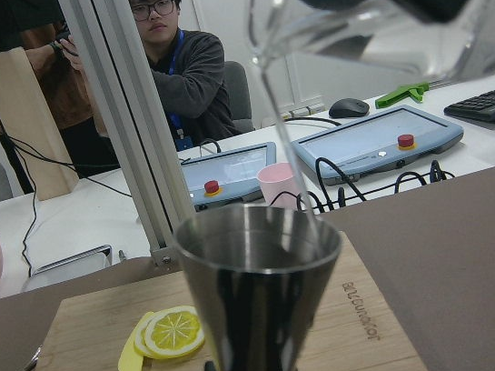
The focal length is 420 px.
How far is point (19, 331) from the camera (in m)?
0.480
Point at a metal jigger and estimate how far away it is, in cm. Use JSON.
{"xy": [233, 239], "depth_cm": 13.7}
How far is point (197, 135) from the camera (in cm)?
131.2
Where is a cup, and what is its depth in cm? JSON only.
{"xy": [276, 177], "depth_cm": 75.0}
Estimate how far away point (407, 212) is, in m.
0.493
